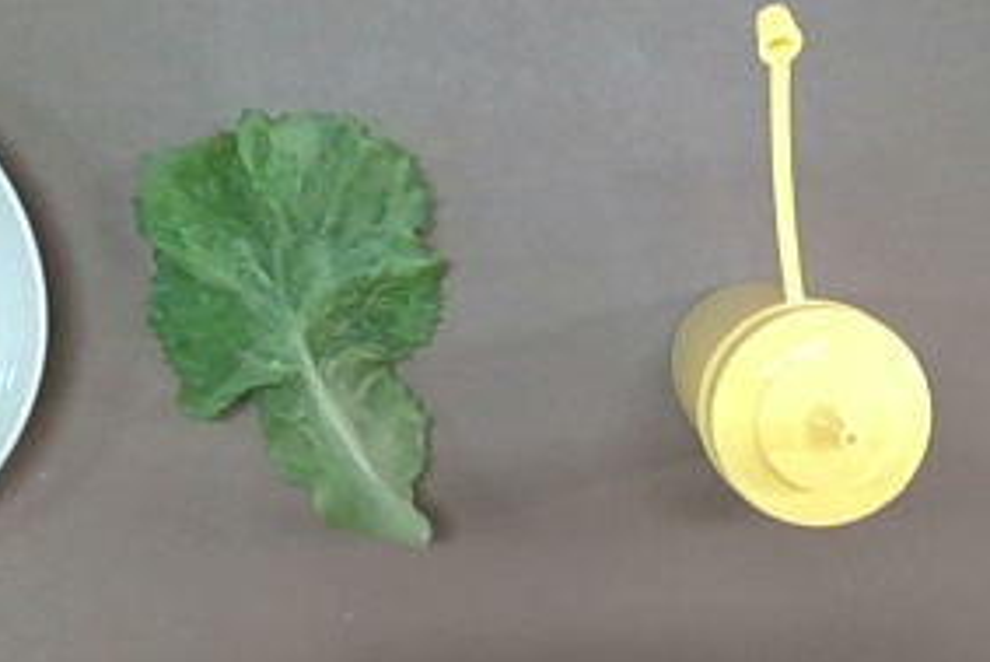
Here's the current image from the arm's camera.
If the lettuce leaf were pushed toward the left edge of the photo, would it get horizontally farther from the yellow squeeze bottle @ (802, 394)?

Yes.

To line the yellow squeeze bottle @ (802, 394) up horizontally with the lettuce leaf in the image, which way should it slide, left or right?

Left.

